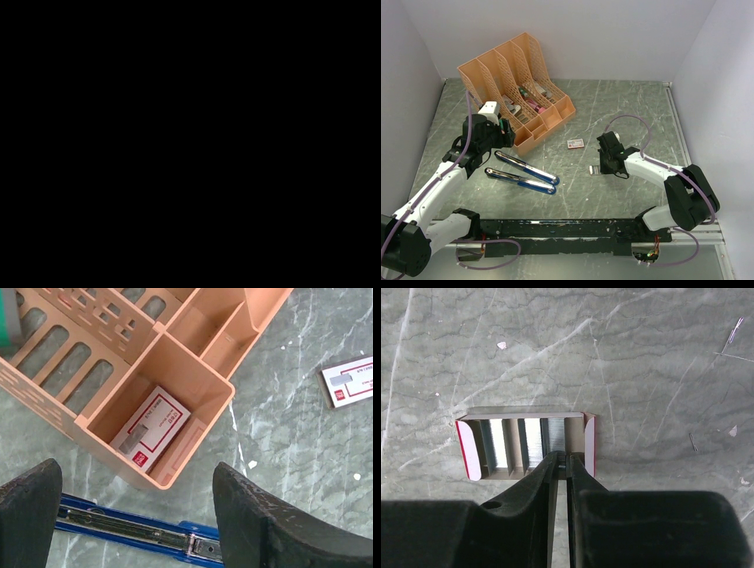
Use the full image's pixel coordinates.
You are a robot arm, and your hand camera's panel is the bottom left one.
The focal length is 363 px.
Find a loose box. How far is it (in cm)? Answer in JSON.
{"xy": [353, 380], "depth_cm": 35.6}
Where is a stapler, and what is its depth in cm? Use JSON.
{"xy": [132, 526], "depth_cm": 28.6}
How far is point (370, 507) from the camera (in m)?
0.348
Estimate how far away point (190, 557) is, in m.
0.291
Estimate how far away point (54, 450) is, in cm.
29.3
